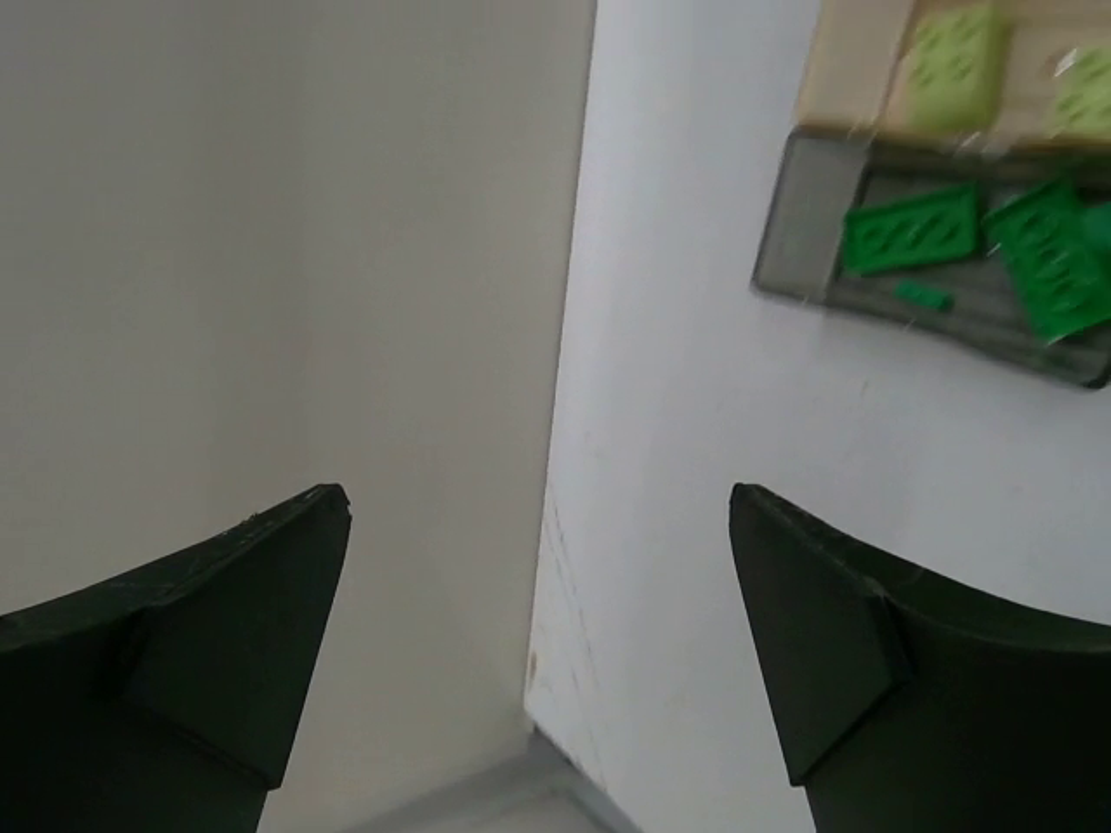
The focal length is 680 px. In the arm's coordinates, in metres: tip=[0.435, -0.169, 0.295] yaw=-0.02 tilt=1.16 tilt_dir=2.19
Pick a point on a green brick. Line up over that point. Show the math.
Green brick: pixel (959, 47)
Where the gripper would land: (1030, 432)
Error right in the picture ≈ -0.023 m
Error up in the picture ≈ 0.173 m
Picture right, in the arm's axes = (cos(yaw), sin(yaw)) = (cos(-0.02), sin(-0.02)) = (1.000, -0.020)
Picture up, in the arm's axes = (-sin(yaw), cos(yaw)) = (0.020, 1.000)
Move = error right × picture right + error up × picture up = -0.023 × (1.000, -0.020) + 0.173 × (0.020, 1.000) = (-0.020, 0.173) m
Goal = tip + move = (0.435, -0.169) + (-0.020, 0.173) = (0.415, 0.004) m
Length of the move = √((-0.020)² + 0.173²) = 0.174 m
Already lined up (within 0.02 m)? 0.174 ≥ 0.02, so no
